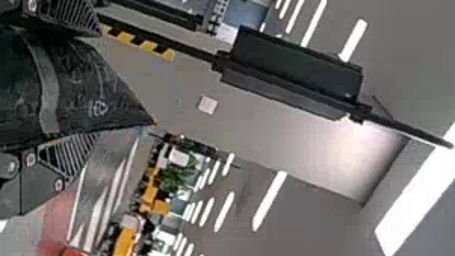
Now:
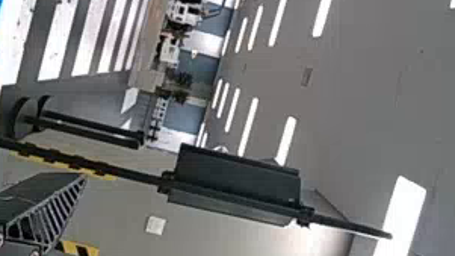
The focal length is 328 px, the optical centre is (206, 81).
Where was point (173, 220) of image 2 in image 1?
[224, 102]
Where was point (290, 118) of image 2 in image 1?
[360, 22]
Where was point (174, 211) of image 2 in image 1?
[226, 92]
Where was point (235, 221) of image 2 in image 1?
[284, 112]
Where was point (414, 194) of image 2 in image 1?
out of view
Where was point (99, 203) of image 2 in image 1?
[156, 78]
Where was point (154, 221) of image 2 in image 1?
[207, 101]
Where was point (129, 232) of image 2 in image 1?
[183, 108]
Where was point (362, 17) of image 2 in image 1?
out of view
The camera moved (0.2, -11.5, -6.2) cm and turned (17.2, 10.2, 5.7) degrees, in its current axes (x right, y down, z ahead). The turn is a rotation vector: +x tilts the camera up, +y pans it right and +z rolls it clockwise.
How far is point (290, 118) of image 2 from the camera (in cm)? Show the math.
Same point in image 1: (360, 22)
Lens distortion: small
With the camera's turn undone = (360, 22) rotated by (-17.2, -10.2, -5.7) degrees = (291, 111)
Parallax in y = 111 - 118 = -7 px, too small to triangulate
Depth: about 443.5 cm
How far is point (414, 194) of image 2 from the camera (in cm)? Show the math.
Same point in image 1: out of view, so can't triangulate
Depth: about 203.7 cm
